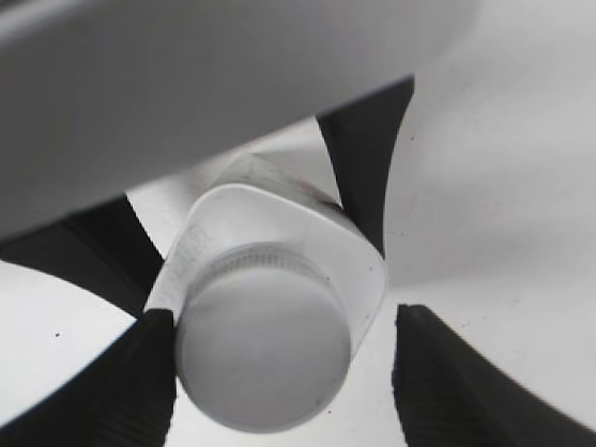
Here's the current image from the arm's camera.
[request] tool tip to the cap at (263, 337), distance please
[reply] 10 mm
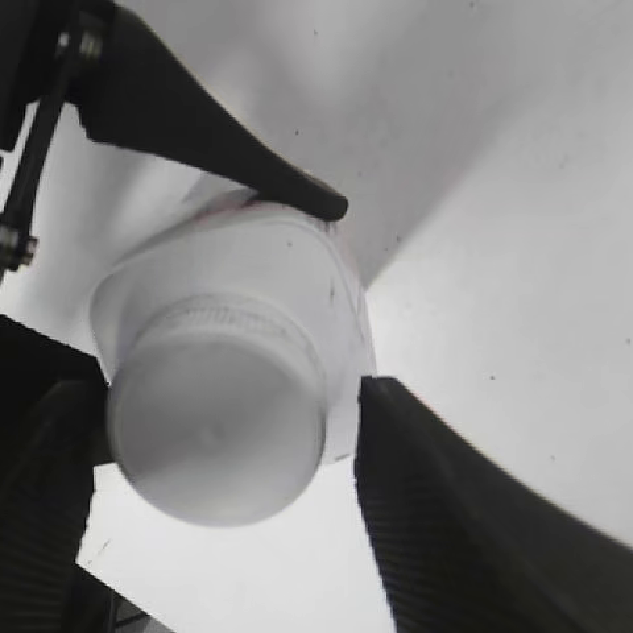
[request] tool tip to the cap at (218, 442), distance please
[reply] 9 mm
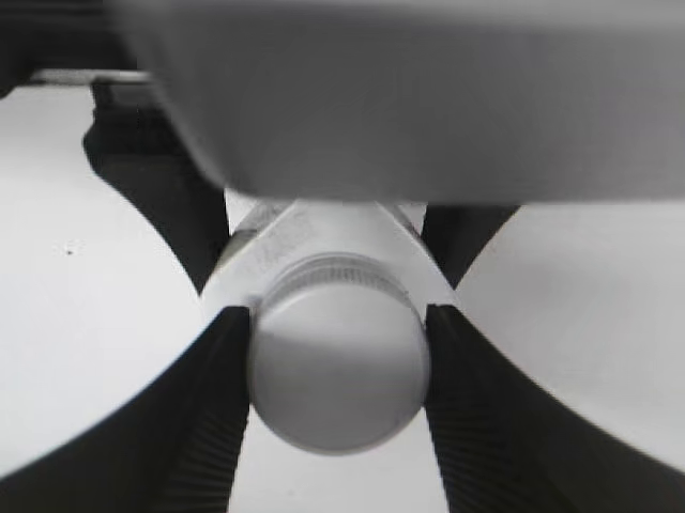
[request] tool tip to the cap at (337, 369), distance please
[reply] 15 mm
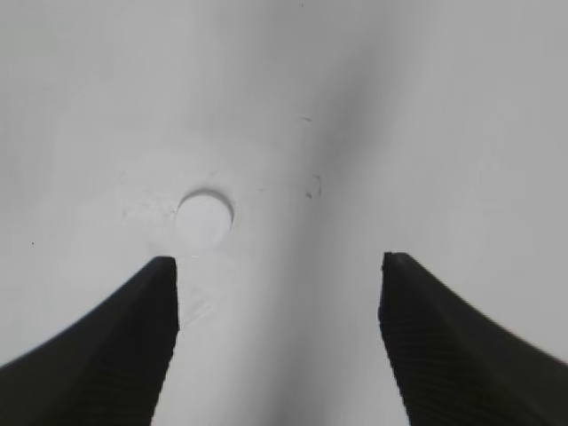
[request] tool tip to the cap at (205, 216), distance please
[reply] 194 mm
